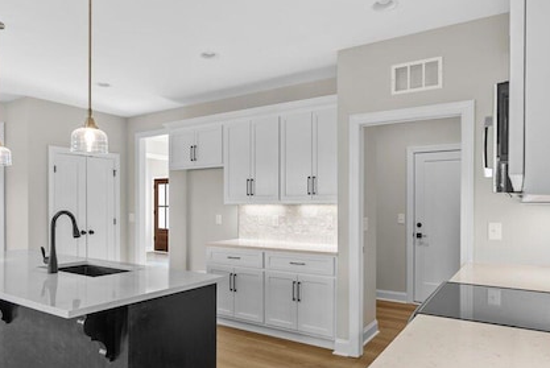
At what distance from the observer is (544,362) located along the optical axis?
988mm

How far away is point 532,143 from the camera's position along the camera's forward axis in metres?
0.66

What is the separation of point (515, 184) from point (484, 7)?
2.71 m

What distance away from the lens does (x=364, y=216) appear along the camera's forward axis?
145 inches

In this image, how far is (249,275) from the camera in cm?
408

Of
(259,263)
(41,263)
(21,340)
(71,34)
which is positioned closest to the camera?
(21,340)

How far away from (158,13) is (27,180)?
10.8 ft

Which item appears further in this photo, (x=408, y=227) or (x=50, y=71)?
(x=408, y=227)

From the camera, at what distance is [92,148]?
2719 mm

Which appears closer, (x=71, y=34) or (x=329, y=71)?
(x=71, y=34)

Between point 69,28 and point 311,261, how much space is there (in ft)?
9.04

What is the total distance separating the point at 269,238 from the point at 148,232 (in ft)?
20.8

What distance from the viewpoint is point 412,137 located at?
5.35 meters

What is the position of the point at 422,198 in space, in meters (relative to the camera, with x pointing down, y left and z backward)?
(0.20, -1.90, -5.27)

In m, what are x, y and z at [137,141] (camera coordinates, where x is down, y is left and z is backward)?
(-0.62, 2.06, -6.11)

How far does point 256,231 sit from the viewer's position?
476cm

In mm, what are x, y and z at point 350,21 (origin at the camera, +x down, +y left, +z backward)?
(-1187, -552, -3096)

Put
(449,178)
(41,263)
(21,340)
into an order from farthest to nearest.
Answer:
(449,178), (41,263), (21,340)

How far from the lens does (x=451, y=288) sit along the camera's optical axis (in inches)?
72.5

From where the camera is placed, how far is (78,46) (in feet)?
11.7

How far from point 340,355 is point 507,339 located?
2551mm

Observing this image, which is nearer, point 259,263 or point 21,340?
point 21,340

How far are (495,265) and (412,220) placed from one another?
109 inches
